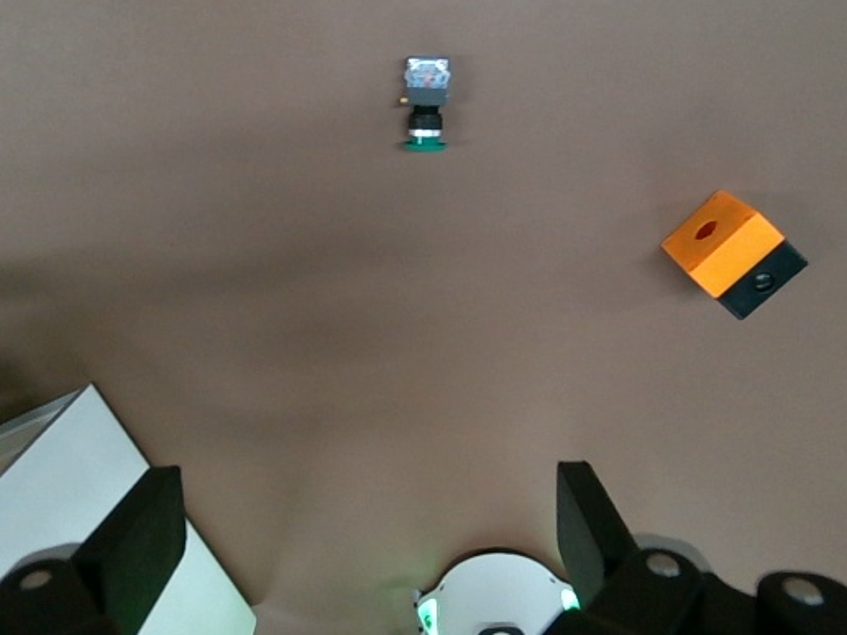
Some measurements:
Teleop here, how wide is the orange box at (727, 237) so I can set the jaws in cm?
roughly 7.2 cm

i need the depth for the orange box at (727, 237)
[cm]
roughly 50.5 cm

